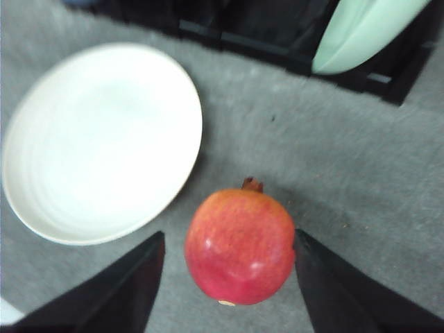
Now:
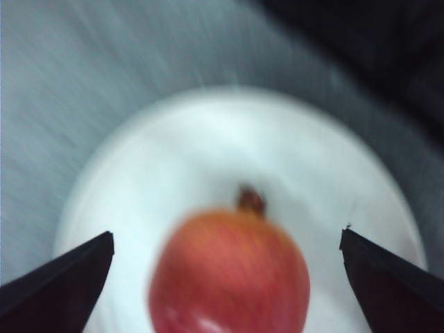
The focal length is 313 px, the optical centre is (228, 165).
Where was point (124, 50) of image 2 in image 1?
[39, 58]
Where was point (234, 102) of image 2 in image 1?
[96, 57]
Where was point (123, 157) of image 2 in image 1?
[42, 106]
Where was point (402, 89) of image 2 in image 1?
[180, 28]
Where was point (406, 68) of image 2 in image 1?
[173, 15]
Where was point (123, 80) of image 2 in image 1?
[40, 74]
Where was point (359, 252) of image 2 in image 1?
on the gripper
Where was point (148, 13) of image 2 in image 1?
[49, 36]
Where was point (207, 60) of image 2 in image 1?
[85, 49]
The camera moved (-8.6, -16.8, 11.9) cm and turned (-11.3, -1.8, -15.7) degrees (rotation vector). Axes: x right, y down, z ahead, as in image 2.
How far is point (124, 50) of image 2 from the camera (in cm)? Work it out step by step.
Same point in image 1: (39, 58)
Lens distortion: small
Without the rotation = (39, 58) rotated by (11.3, 1.8, 15.7) degrees = (80, -66)
Parallax in y = -66 − 50 = -116 px
Pixels from centre = -66 − 165 = -231 px
Depth = (focal length × move down − pixels from centre × move ahead) ÷ parallax = (313 × (-16.8) − (-231) × 11.9) ÷ (-116) = (-5258.4 − (-2748.9)) ÷ (-116) = -2509.5 ÷ (-116) = 21.6 cm
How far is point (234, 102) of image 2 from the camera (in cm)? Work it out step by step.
Same point in image 1: (96, 57)
Lens distortion: small
Without the rotation = (96, 57) rotated by (11.3, 1.8, 15.7) degrees = (140, -51)
Parallax in y = -51 − 102 = -153 px
Pixels from centre = -51 − 165 = -216 px
Depth = (focal length × move down − pixels from centre × move ahead) ÷ parallax = (313 × (-16.8) − (-216) × 11.9) ÷ (-153) = (-5258.4 − (-2570.4)) ÷ (-153) = -2688 ÷ (-153) = 17.6 cm
